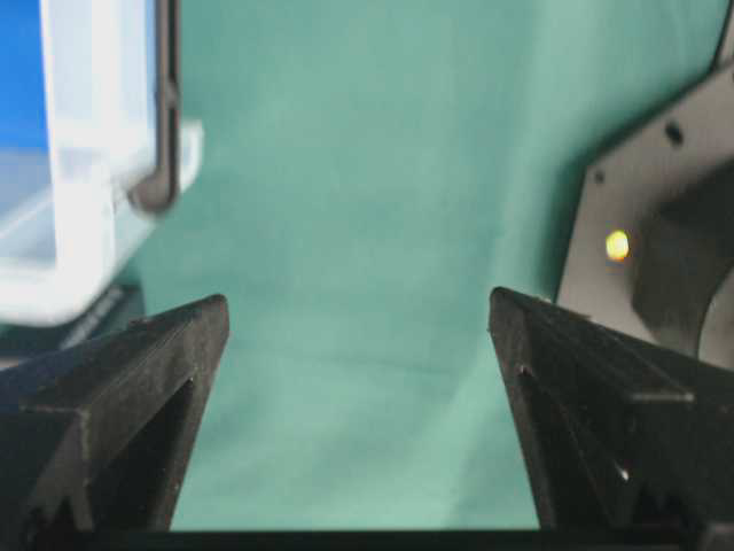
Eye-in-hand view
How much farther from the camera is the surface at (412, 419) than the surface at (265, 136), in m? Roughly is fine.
It's 0.06 meters farther away.
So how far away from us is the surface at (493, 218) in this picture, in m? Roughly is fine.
I'd estimate 0.40 meters.
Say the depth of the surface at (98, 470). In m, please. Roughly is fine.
I'd estimate 0.10 meters.
